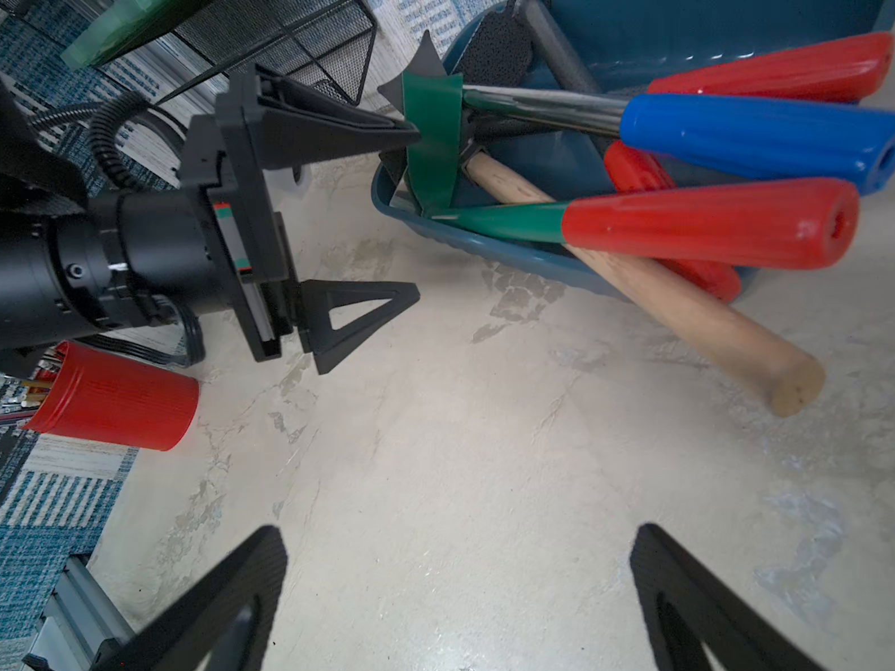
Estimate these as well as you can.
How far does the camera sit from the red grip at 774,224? 12 centimeters
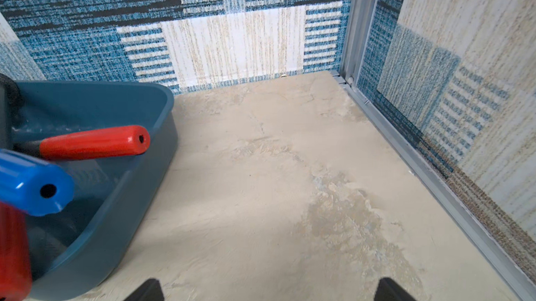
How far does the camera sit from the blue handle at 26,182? 11 centimeters
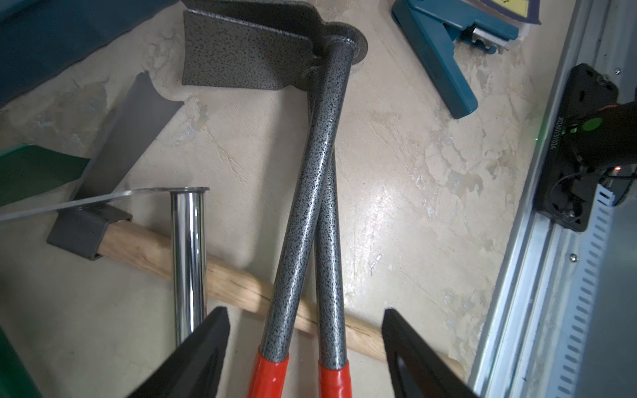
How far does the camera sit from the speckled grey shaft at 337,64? 17 centimeters
